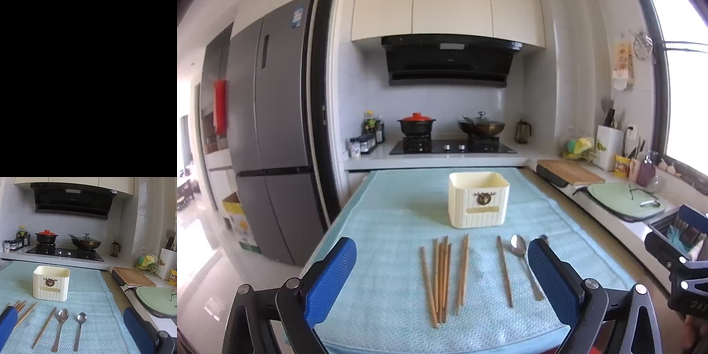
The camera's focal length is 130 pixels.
From the lens, the wooden board @ (133, 278) is about 79.2 cm away.
Comparing the cream ribbed utensil holder @ (51, 283) with the gas hob @ (65, 252), the object at greater depth is the gas hob.
The green tray @ (167, 301) sits 55.2 cm from the camera.
The red-lidded pot @ (47, 238) is at a depth of 124.1 cm.
